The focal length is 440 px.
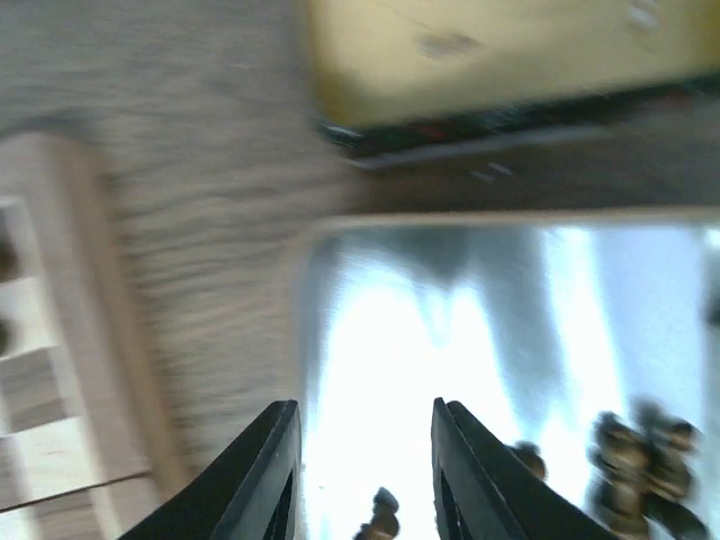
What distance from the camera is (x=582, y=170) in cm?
17.4

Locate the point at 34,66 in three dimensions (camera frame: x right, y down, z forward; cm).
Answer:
(-14.8, -9.3, 19.8)

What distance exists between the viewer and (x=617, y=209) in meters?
0.17

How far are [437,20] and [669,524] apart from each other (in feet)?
0.68

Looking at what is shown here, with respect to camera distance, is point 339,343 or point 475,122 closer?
point 475,122

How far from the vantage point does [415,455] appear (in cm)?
18.2

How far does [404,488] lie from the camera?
7.21 inches

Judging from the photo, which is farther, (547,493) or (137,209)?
(137,209)

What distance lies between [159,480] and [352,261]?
0.390 feet

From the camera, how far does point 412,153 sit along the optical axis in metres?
0.17

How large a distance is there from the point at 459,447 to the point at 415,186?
0.419 ft

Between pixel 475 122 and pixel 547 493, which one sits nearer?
pixel 547 493

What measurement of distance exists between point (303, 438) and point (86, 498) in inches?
3.52

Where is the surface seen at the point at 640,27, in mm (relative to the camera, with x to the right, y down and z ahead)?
(108, -93, 166)

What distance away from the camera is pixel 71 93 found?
197 mm

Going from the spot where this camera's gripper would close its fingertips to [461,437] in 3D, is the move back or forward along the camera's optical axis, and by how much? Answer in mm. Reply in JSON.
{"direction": "back", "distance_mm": 23}

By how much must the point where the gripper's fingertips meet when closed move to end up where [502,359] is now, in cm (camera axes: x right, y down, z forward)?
(5.7, 0.2, 8.2)

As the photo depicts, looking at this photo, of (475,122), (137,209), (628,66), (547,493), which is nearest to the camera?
(547,493)

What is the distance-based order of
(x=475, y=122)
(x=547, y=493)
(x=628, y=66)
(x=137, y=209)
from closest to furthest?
1. (x=547, y=493)
2. (x=475, y=122)
3. (x=628, y=66)
4. (x=137, y=209)

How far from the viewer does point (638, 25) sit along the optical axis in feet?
0.54

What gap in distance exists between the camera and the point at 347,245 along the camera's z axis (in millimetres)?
182

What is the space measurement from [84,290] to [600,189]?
0.21 metres

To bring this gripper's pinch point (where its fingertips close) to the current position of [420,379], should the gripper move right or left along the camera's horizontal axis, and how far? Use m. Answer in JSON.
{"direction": "right", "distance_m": 0.024}

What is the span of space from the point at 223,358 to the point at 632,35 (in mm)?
211

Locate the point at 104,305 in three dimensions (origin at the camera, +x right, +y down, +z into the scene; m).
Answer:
(-0.102, 0.014, 0.174)

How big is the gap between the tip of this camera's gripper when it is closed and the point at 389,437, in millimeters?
95

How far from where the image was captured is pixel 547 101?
0.407 ft
